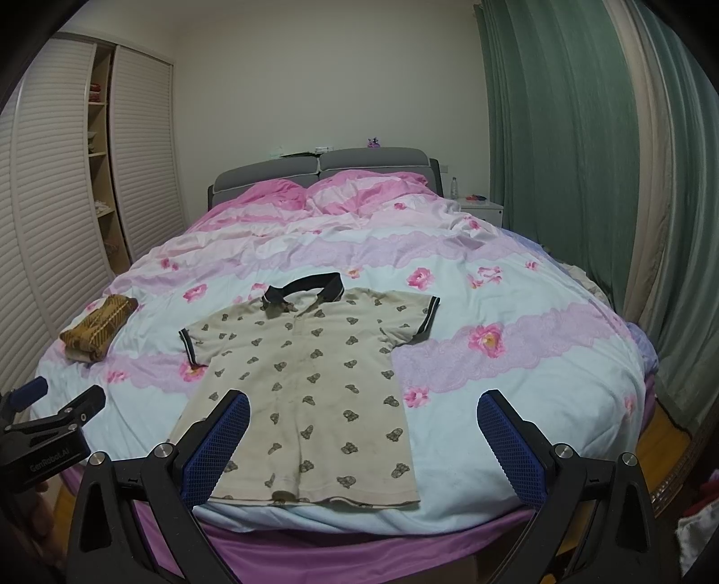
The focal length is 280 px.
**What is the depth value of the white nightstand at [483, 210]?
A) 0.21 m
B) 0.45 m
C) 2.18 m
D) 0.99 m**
C) 2.18 m

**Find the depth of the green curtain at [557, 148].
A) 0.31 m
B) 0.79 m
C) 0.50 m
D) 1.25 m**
D) 1.25 m

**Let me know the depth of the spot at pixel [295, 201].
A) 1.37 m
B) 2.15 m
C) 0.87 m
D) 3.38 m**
A) 1.37 m

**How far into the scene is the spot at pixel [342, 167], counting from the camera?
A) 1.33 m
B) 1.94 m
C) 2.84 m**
B) 1.94 m

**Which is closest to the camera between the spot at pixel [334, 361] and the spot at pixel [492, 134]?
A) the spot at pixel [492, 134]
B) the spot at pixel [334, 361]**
B) the spot at pixel [334, 361]

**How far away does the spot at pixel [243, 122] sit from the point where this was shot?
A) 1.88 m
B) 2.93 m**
A) 1.88 m

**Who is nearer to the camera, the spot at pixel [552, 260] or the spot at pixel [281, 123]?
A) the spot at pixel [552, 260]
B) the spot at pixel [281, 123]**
A) the spot at pixel [552, 260]

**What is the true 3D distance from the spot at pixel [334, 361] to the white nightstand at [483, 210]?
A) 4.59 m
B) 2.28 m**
B) 2.28 m

